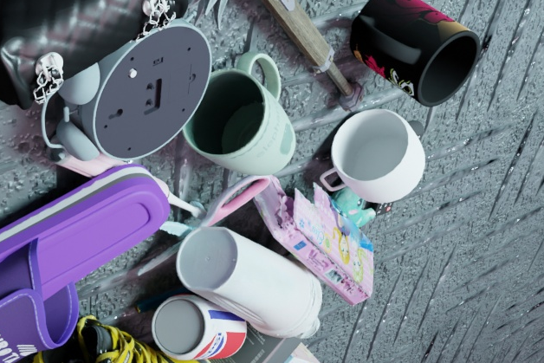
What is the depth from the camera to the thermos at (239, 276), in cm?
87.0
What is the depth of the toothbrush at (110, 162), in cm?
74.1
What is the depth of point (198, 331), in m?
0.855
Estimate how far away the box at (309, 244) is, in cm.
91.8
